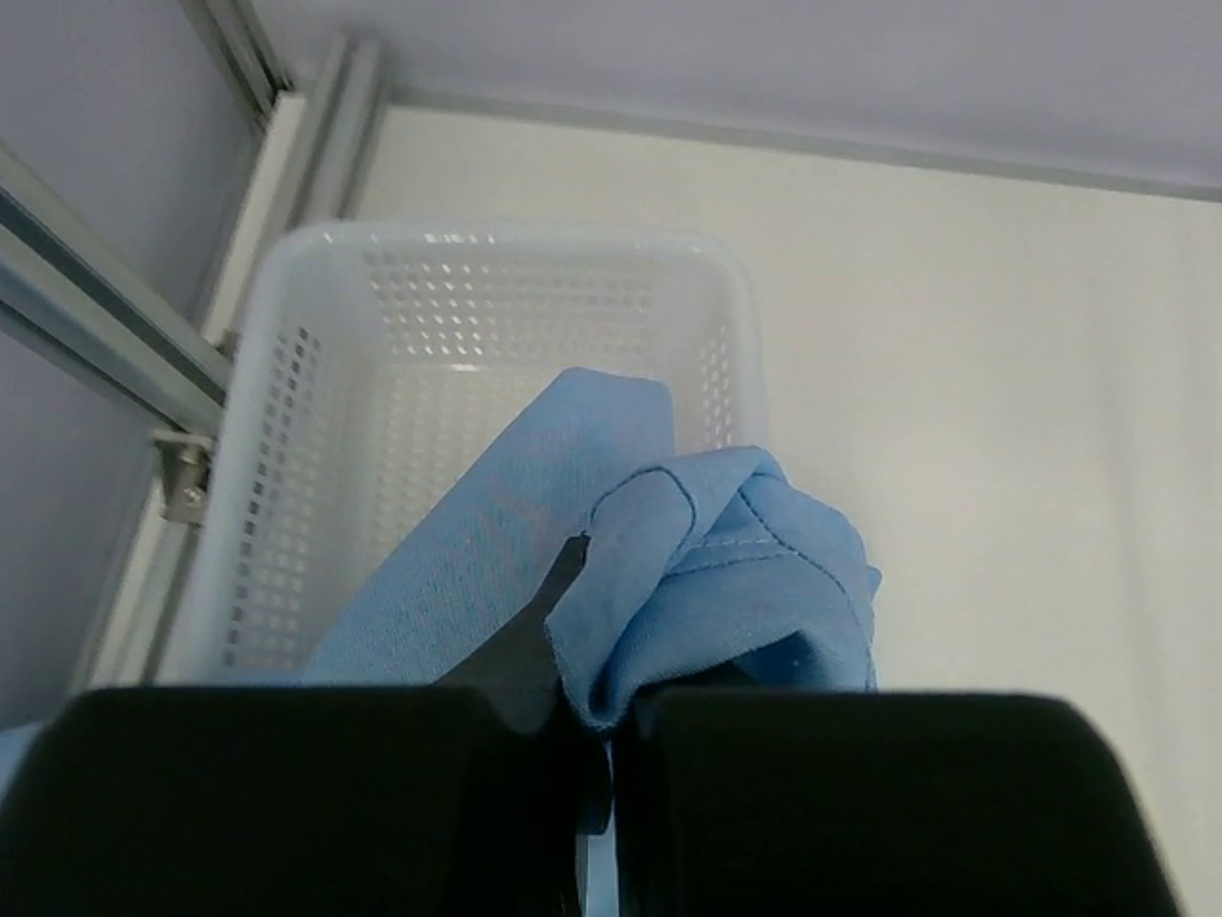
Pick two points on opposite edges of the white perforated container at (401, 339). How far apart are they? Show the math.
Physical size ≈ 28.7 cm
Edges: (210, 491), (719, 246)
Size in pixels = sqrt((719 - 210)^2 + (491 - 246)^2) = 565 px
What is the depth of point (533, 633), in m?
0.096
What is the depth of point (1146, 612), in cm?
45.1
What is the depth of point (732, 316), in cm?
39.5
